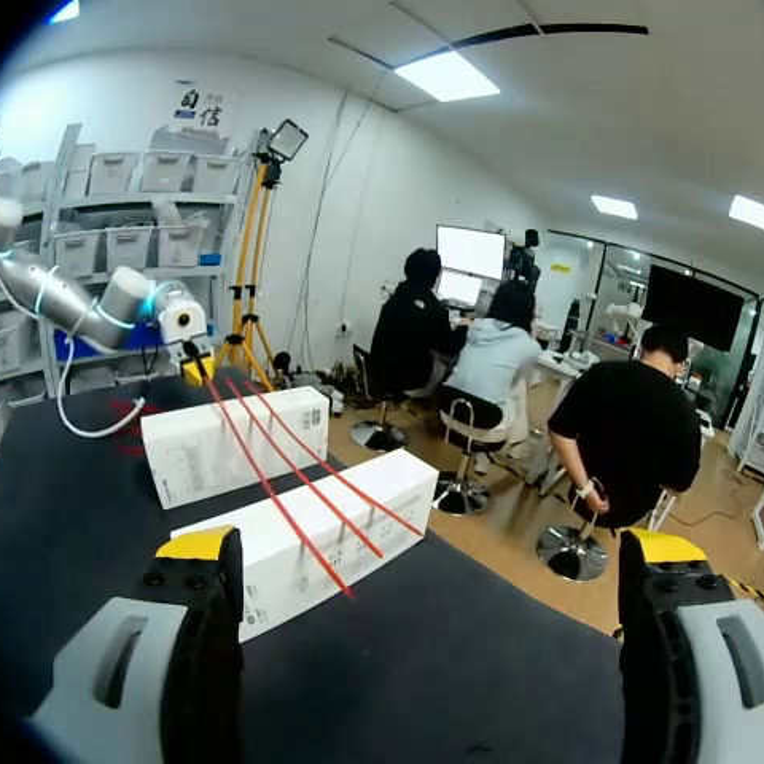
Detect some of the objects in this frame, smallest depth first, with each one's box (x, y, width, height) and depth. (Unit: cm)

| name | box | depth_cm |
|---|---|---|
| white cardboard box | [172, 450, 266, 191] | 22.6 |
| white cardboard box | [140, 387, 188, 122] | 33.2 |
| white storage bin | [193, 156, 49, 38] | 128.2 |
| black television screen | [641, 266, 102, 86] | 136.8 |
| black stool | [433, 387, 73, 129] | 138.6 |
| black stool | [536, 487, 72, 96] | 138.6 |
| black stool | [350, 345, 59, 107] | 215.6 |
| computer monitor | [438, 269, 44, 38] | 257.9 |

